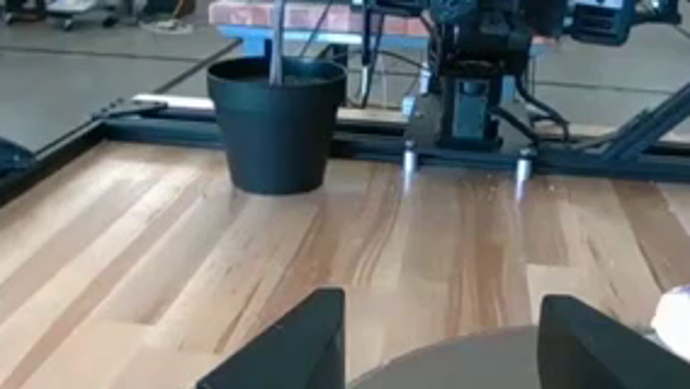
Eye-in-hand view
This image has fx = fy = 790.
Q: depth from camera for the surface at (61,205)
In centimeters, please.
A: 67.6 cm
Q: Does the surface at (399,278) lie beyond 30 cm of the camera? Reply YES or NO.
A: YES
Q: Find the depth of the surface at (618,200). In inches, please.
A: 27.6 in
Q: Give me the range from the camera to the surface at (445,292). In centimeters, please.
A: 53.2 cm
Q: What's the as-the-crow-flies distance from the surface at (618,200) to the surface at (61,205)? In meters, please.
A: 0.487 m
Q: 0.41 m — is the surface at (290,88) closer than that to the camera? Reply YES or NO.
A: NO
